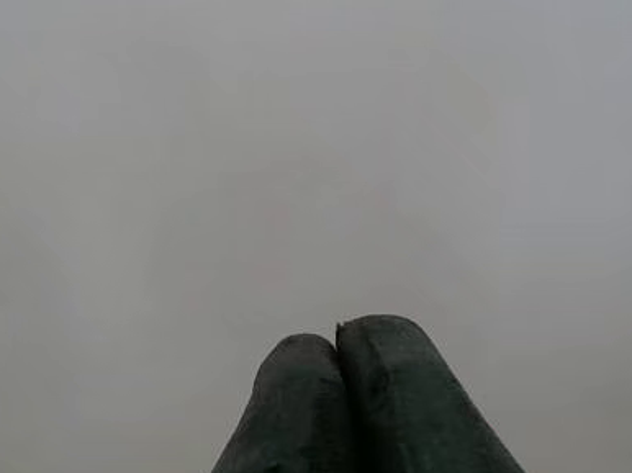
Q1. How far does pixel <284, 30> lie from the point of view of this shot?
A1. 17.0 in.

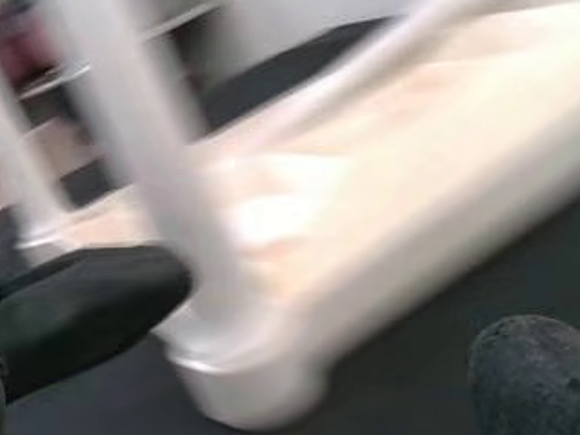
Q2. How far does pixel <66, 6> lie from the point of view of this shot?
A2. 12.4 in.

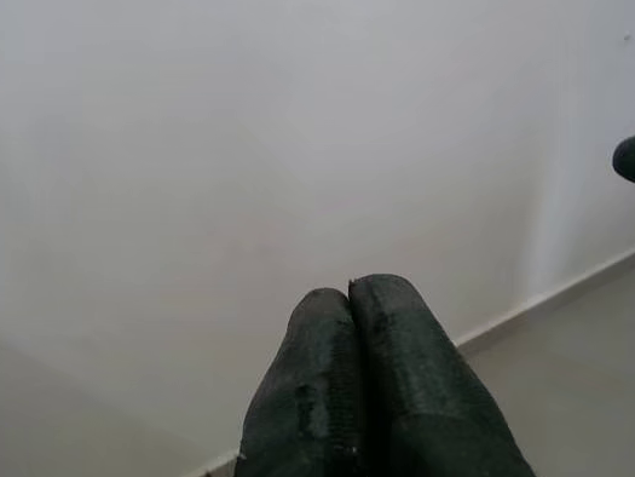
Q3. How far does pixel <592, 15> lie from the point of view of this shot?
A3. 32.9 in.

